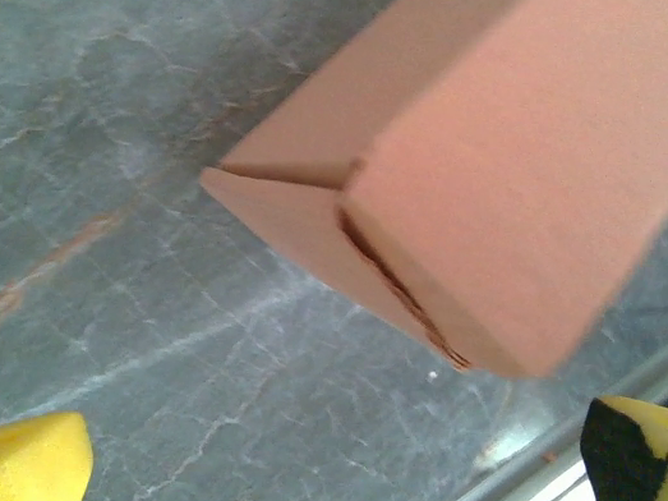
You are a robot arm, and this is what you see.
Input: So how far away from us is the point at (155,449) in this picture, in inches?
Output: approximately 7 inches
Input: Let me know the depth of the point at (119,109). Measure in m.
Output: approximately 0.14 meters
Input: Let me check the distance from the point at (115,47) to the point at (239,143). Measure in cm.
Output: approximately 5 centimeters
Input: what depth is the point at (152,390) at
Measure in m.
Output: approximately 0.17 meters
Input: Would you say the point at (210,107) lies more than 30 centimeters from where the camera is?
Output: nope
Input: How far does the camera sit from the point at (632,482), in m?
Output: approximately 0.08 meters
